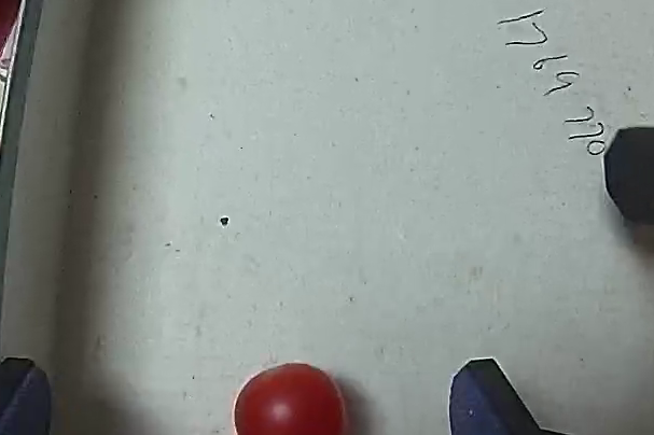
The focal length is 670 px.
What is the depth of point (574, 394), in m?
0.130
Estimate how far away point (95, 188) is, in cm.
14.5
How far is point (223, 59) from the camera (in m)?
0.151
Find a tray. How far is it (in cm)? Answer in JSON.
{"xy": [347, 18], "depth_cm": 15.2}
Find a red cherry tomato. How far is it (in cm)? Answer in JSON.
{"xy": [287, 407], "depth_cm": 11.5}
